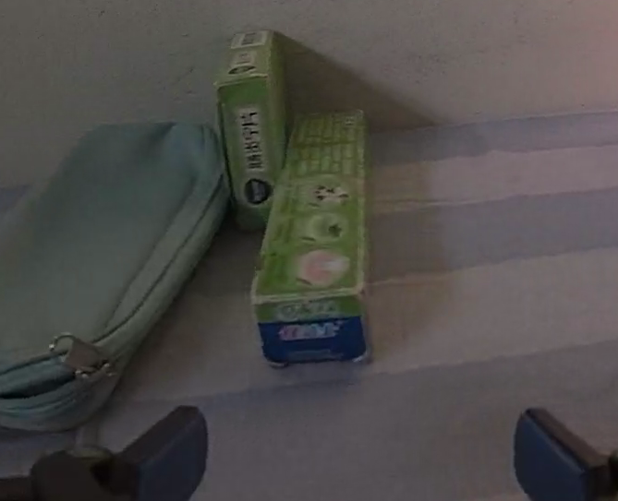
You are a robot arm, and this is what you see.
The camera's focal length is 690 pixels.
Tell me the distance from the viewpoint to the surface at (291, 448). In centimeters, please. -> 21.8 centimeters
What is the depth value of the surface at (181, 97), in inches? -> 17.2 inches
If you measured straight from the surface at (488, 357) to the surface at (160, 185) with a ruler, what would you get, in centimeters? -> 19.3 centimeters
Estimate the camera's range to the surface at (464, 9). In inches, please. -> 16.6 inches
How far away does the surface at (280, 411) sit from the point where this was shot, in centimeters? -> 23.3 centimeters
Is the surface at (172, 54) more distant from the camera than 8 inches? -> yes
